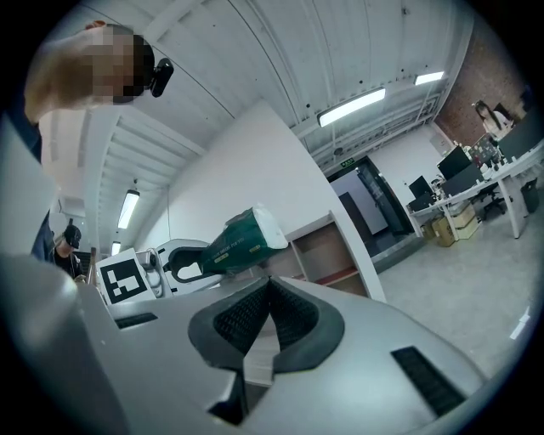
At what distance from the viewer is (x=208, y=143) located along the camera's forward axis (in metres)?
1.48

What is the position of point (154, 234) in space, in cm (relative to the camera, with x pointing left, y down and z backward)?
(213.9, 35.4, -184.3)

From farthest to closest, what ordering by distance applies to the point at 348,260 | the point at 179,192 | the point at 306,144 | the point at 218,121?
the point at 306,144, the point at 179,192, the point at 218,121, the point at 348,260

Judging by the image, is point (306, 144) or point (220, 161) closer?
point (220, 161)

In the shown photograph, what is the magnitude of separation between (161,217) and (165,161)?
3.121 ft

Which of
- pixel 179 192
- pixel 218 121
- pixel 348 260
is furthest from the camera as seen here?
pixel 179 192

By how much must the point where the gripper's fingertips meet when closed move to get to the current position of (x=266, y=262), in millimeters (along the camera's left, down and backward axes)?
(32, 279, -759)

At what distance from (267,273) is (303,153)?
2.955 ft

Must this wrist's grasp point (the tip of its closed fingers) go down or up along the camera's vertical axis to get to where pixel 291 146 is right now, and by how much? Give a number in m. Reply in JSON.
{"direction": "up", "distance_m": 0.593}

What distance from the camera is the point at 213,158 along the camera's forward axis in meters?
1.35

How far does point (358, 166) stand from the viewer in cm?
329.8

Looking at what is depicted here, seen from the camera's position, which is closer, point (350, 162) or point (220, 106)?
point (220, 106)

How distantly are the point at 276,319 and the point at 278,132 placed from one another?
1230 millimetres

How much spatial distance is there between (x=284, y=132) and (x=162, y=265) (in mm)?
1181

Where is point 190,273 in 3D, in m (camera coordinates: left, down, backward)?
(0.885, 0.630, -1.199)

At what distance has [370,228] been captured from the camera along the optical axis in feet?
10.63

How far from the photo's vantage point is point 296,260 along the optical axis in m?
0.79

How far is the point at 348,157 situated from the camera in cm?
256.5

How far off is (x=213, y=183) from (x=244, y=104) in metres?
1.04

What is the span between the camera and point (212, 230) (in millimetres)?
1137

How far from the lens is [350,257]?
651mm

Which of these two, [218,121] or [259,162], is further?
[218,121]

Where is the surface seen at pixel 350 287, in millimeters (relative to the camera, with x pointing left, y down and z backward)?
(-442, 407, -604)

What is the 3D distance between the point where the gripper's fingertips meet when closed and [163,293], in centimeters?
17.3

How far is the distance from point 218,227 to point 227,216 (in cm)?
13.7

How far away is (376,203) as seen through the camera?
10.506 feet

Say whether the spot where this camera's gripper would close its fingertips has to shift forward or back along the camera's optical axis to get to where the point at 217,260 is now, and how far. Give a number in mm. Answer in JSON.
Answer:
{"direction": "forward", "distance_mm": 101}
